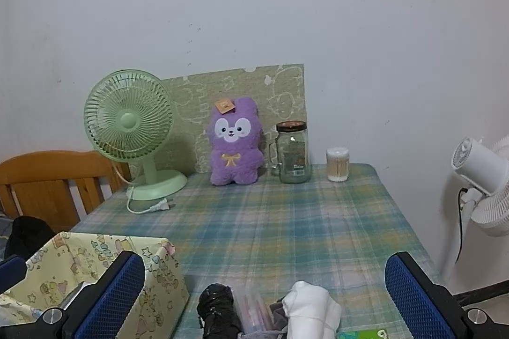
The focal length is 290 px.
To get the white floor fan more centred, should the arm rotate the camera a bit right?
yes
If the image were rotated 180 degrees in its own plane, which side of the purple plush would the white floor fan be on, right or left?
left
